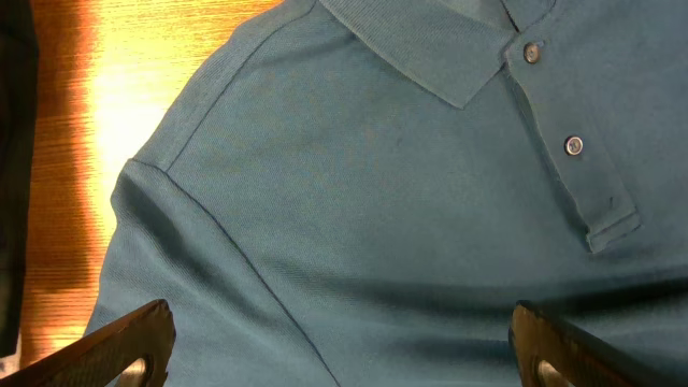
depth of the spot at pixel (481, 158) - 20 cm
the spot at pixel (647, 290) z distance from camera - 21 cm
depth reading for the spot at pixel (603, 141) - 20 cm
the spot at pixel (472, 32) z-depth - 20 cm
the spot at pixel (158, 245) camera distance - 21 cm
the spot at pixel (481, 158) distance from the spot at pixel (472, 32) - 7 cm
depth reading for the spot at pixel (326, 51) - 21 cm
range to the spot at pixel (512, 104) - 20 cm
